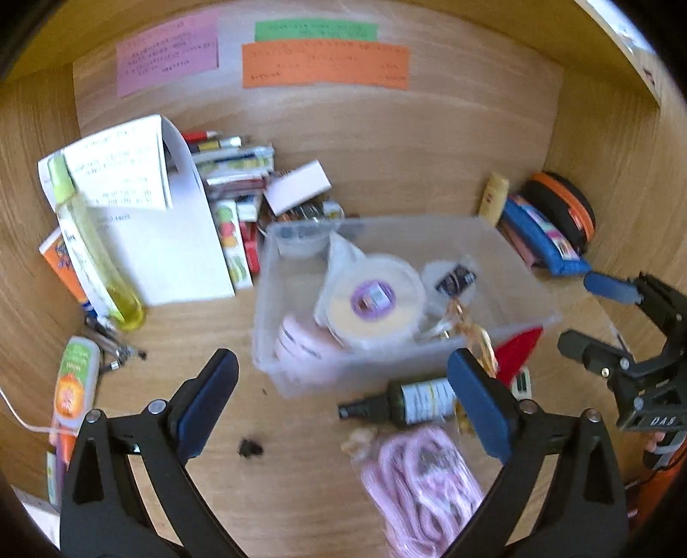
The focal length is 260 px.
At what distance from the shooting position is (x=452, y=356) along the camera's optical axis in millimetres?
104

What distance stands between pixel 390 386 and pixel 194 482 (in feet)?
0.587

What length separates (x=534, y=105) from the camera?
289 millimetres

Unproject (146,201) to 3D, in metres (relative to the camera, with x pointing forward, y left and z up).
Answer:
(0.150, 0.146, 0.057)

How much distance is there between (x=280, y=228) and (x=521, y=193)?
1.414ft

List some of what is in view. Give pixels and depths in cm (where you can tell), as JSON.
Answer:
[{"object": "dark spray bottle", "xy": [408, 401], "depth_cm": 16.7}, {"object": "clear plastic bin", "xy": [296, 368]}, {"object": "red pouch", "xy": [517, 352], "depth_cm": 16.0}, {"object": "round tub", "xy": [373, 300], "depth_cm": 16.6}, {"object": "yellow-green bottle", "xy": [92, 245]}]

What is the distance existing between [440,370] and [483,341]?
55mm

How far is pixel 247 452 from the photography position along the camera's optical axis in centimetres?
16.0

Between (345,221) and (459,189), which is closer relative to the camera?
(345,221)

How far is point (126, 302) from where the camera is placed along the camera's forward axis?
0.224 meters

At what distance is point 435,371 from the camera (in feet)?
0.653

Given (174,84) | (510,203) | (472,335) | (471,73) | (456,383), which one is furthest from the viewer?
(510,203)

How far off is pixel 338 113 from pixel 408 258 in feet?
0.667

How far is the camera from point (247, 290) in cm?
29.2

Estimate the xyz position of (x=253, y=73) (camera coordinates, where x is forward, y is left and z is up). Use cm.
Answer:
(22.8, 10.6, 23.9)

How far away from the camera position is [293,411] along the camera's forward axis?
0.195 meters

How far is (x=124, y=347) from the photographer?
20.8 centimetres

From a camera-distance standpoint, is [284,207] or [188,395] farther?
[284,207]
